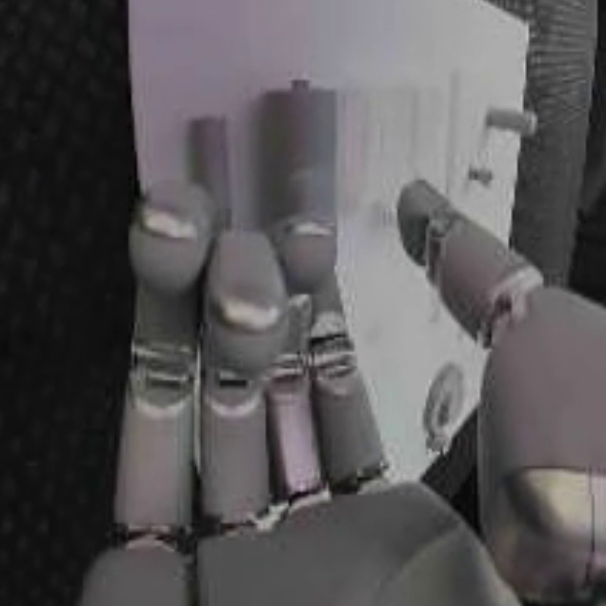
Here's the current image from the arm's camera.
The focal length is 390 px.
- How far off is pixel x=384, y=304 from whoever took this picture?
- about 26.1 cm
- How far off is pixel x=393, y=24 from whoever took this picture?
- about 19.8 cm
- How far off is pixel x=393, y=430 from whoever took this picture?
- about 31.3 cm
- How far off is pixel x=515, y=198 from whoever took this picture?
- about 38.2 cm
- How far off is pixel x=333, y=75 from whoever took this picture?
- about 18.5 cm
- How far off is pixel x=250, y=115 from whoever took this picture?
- about 16.6 cm
